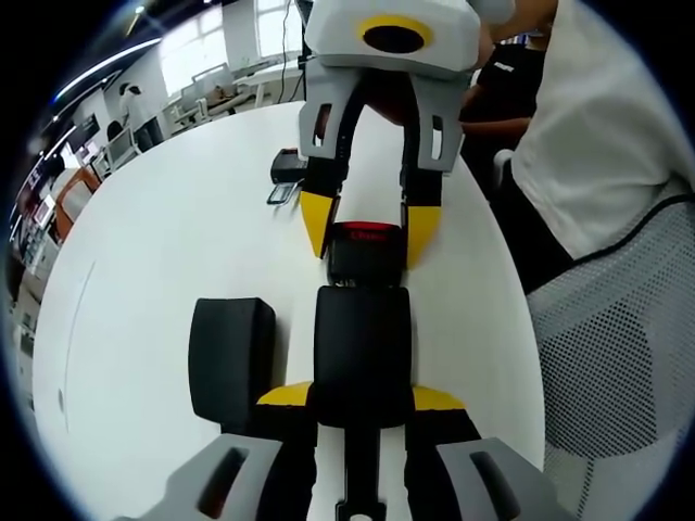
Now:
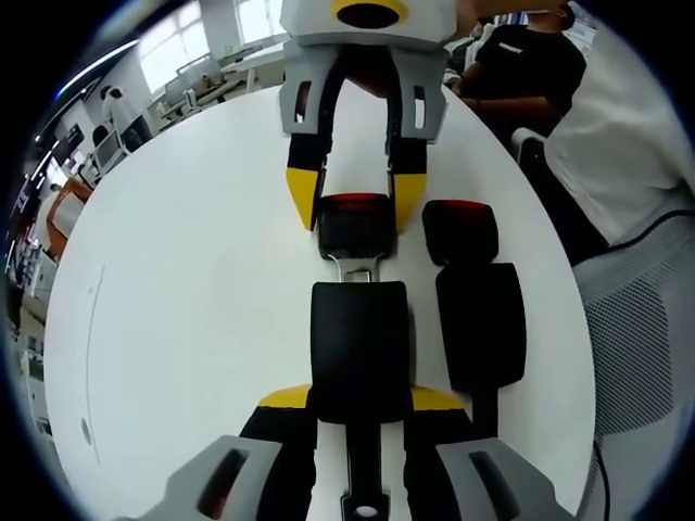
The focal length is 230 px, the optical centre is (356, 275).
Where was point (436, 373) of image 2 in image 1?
hidden
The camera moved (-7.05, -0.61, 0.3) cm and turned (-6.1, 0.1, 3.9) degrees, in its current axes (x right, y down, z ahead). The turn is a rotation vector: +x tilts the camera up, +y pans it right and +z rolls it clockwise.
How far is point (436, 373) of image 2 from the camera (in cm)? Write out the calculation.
Same point in image 1: hidden, so can't triangulate
Depth by eye: about 12.3 cm
